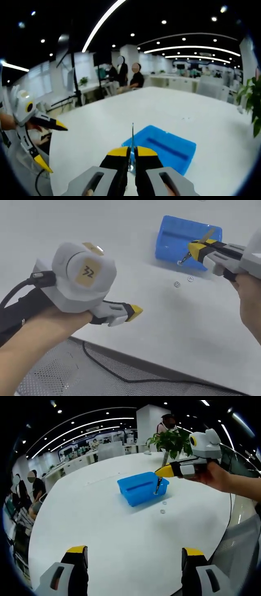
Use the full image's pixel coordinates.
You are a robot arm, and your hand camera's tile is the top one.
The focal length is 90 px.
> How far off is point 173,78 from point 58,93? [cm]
Straight line: 471.6 centimetres.
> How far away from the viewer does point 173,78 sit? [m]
Approximately 2.128 metres.
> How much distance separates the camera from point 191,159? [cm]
Estimated at 12.8 centimetres.
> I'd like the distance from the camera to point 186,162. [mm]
Approximately 163 millimetres.
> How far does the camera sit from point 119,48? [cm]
Roughly 360.9 centimetres.
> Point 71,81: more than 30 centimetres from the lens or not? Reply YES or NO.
YES
